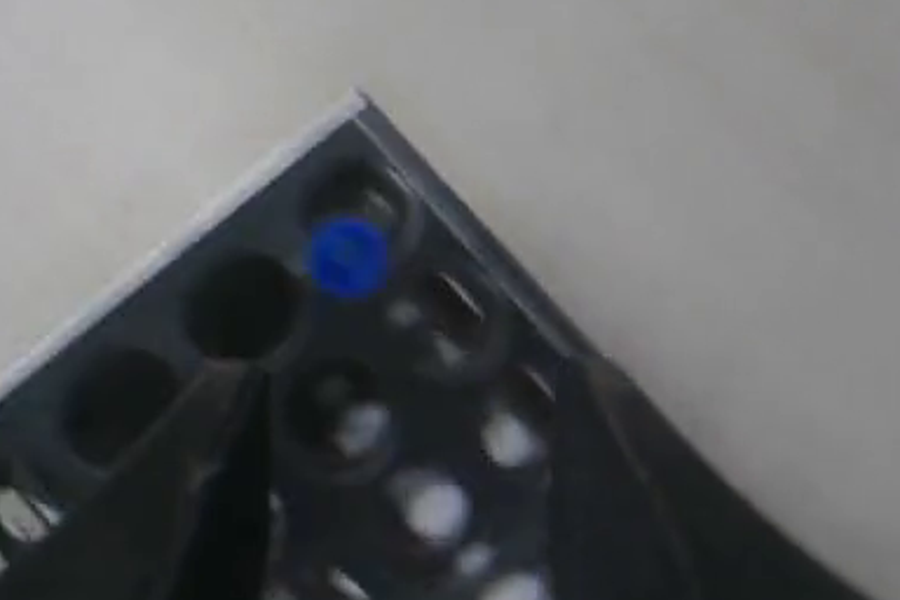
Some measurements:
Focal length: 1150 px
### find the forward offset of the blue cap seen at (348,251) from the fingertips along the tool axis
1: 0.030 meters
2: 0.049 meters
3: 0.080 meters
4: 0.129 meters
2

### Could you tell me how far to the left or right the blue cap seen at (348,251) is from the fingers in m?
0.009 meters left

